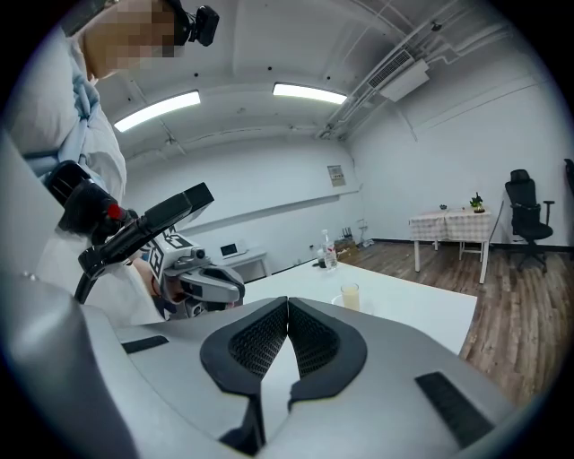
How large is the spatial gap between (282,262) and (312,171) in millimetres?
2152

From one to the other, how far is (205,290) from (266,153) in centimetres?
306.1

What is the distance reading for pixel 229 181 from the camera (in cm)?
248.2

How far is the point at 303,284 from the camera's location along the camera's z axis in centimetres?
66.0

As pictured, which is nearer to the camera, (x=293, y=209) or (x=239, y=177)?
(x=239, y=177)

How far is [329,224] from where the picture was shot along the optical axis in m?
3.142

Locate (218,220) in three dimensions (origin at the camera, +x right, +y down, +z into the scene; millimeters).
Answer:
(-1330, -205, 2466)

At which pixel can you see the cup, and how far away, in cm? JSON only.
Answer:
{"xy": [351, 297], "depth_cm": 35.4}

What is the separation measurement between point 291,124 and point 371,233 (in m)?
3.268

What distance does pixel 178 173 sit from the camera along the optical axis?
219.2cm

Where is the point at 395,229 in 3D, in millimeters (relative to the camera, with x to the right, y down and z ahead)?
(2448, -36, 2603)

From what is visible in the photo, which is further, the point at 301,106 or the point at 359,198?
the point at 359,198

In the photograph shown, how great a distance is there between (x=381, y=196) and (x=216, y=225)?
143.96 inches

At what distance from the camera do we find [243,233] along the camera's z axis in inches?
103.83

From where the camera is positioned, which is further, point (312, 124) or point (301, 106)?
point (312, 124)

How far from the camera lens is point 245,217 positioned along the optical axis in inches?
103.81

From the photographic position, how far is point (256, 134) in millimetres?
2456

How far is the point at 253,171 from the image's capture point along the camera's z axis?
2.605m
